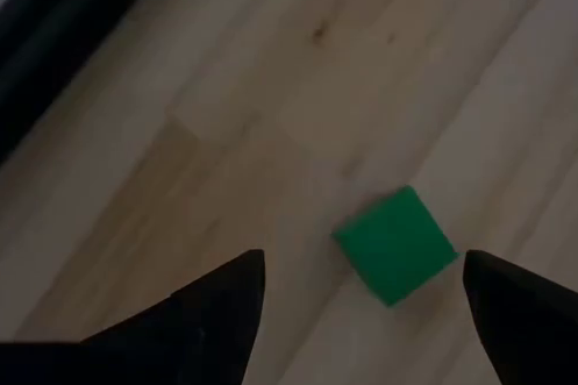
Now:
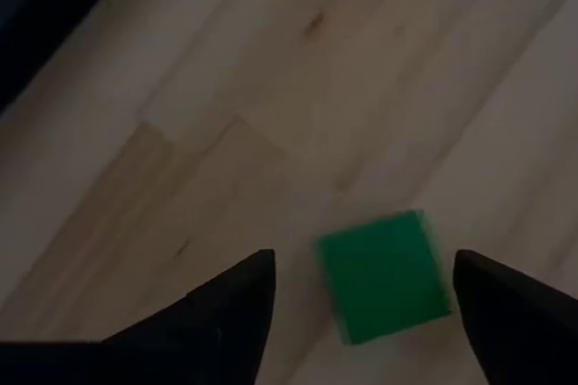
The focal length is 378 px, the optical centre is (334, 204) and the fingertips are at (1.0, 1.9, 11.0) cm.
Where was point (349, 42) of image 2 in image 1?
[351, 46]
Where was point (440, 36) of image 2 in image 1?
[430, 39]
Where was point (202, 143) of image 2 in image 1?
[225, 138]
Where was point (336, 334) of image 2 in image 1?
[353, 290]
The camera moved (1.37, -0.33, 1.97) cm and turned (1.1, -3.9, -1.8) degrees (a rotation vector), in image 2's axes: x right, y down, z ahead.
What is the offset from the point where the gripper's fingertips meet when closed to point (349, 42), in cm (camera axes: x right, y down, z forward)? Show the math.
Same point in image 1: (351, 46)
Lens distortion: small
Without the rotation = (351, 46) rotated by (-1.1, 3.9, 1.8) degrees = (382, 55)
Disparity in x = 382 - 349 = 33 px
Pixels from centre = 382 - 334 = 48 px
Depth = (focal length * move right - pixels from centre * move ahead) / disparity = (378 * 1.37 - 48 * 1.97) / 33 = (517.86 - 94.56) / 33 = 423.3 / 33 = 12.8 cm
Right of the camera = (x - centre x) * depth / focal length = (349 - 334) * 12.8 / 378 = 0.5 cm
Down from the camera = (y - centre y) * depth / focal length = (42 - 204) * 12.8 / 378 = -5.5 cm
Offset = (right, down, depth) - fingertips = (0.5, -5.5, 12.8) - (1.0, 1.9, 11.0) = (-0.5, -7.4, 1.8) cm
Between the fingers? no
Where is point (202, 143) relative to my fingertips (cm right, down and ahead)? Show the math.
Same point in image 1: (225, 138)
Lens distortion: small
Without the rotation = (225, 138) rotated by (-1.1, 3.9, 1.8) degrees = (255, 144)
Disparity in x = 255 - 202 = 53 px
Pixels from centre = 255 - 334 = -79 px
Depth = (focal length * move right - pixels from centre * move ahead) / disparity = (378 * 1.37 - (-79) * 1.97) / 53 = (517.86 - (-155.63)) / 53 = 673.49 / 53 = 12.7 cm
Right of the camera = (x - centre x) * depth / focal length = (202 - 334) * 12.7 / 378 = -4.4 cm
Down from the camera = (y - centre y) * depth / focal length = (143 - 204) * 12.7 / 378 = -2.0 cm
Offset = (right, down, depth) - fingertips = (-4.4, -2.0, 12.7) - (1.0, 1.9, 11.0) = (-5.4, -3.9, 1.7) cm
Between the fingers? no
